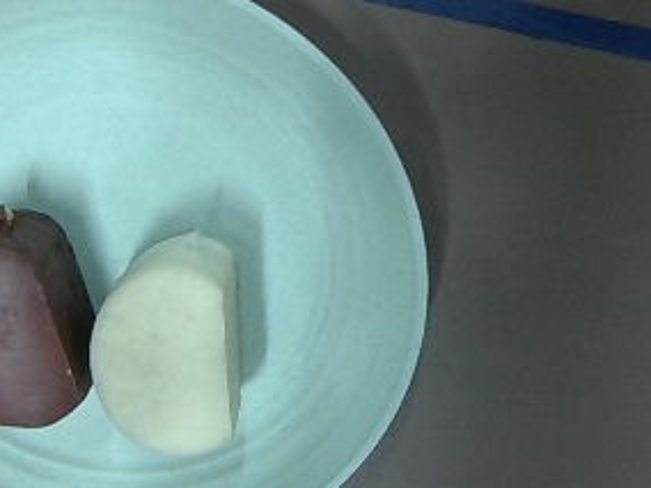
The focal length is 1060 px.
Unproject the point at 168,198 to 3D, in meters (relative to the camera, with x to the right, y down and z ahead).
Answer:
(-0.050, -0.015, 0.343)

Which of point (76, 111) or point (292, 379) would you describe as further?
point (292, 379)

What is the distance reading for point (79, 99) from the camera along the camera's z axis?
0.333 meters

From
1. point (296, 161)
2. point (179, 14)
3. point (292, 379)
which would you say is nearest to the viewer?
point (179, 14)

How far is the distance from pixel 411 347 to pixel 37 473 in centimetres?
13.7

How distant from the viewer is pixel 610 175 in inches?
13.44

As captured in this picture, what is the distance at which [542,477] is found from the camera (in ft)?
1.243

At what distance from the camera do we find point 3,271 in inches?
12.33

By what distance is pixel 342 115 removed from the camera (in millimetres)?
316

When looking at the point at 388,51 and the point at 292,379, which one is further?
the point at 292,379

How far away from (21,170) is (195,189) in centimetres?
5.5

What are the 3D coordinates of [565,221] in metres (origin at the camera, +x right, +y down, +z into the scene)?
(0.079, -0.008, 0.347)

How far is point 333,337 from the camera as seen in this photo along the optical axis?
0.355 metres

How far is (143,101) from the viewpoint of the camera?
33.3 cm

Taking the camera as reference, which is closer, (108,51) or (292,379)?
(108,51)

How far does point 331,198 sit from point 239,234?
33 mm

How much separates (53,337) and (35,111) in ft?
0.235

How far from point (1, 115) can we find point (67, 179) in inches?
1.12

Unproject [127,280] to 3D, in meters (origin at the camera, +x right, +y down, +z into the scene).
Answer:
(-0.059, 0.011, 0.318)

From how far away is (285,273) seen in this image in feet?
1.149

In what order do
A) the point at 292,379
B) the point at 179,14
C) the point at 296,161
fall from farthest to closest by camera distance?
the point at 292,379
the point at 296,161
the point at 179,14

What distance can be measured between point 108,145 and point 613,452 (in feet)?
0.667

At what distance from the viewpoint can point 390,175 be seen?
316 millimetres
